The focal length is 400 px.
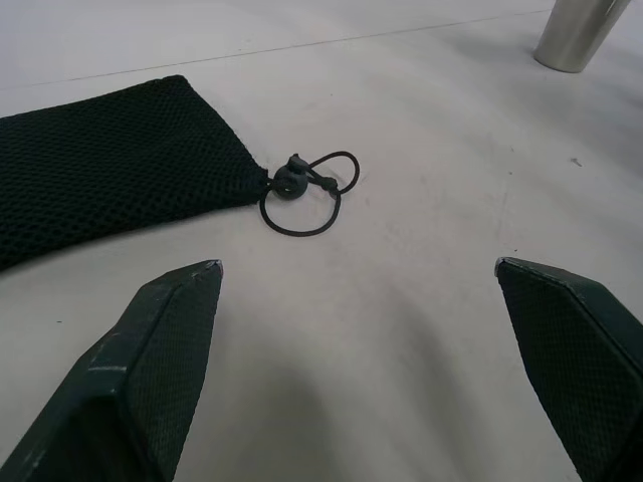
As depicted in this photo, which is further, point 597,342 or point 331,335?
point 331,335

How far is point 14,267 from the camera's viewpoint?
0.420 ft

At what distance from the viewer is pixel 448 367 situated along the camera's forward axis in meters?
0.124

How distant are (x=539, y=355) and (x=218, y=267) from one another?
7.8 cm

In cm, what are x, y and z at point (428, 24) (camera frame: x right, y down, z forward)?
(9.4, -19.3, 34.7)

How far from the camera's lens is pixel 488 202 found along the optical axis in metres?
0.181

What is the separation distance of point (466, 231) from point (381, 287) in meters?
0.051

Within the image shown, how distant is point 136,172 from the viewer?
0.159m

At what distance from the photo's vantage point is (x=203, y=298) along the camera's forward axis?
8.9 centimetres

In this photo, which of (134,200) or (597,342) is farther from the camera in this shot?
(134,200)

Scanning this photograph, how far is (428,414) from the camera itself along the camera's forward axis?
0.372ft

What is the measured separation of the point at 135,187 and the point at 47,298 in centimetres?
5.2

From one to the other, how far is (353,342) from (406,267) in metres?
0.039

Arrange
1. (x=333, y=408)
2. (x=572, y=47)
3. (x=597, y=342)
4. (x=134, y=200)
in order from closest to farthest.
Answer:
(x=597, y=342)
(x=333, y=408)
(x=134, y=200)
(x=572, y=47)

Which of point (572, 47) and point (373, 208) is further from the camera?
point (572, 47)

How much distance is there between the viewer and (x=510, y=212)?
17.9 centimetres

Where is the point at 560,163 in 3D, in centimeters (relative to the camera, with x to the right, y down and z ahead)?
(12.9, -4.2, 21.3)

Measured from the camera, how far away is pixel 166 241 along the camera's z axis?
141mm

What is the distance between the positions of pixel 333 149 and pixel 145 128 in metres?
0.087

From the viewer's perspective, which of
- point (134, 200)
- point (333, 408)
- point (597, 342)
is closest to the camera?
point (597, 342)

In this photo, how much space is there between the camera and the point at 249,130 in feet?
0.625

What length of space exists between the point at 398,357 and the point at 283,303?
41mm

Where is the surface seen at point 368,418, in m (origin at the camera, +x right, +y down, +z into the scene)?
(0.013, 0.050, 0.111)
